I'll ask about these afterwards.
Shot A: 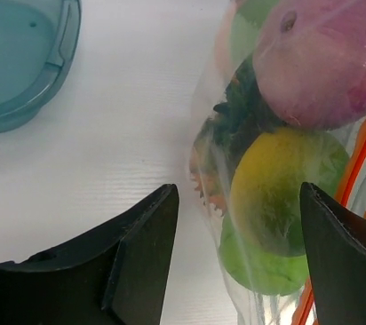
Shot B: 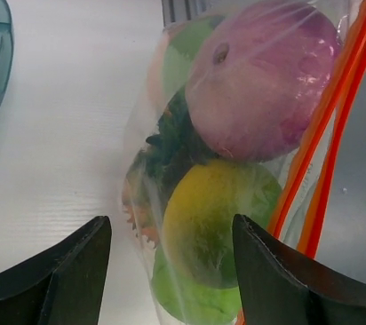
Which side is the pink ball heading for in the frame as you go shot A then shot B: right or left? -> Left
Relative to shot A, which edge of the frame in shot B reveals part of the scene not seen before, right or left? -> Right
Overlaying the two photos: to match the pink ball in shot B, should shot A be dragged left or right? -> Left
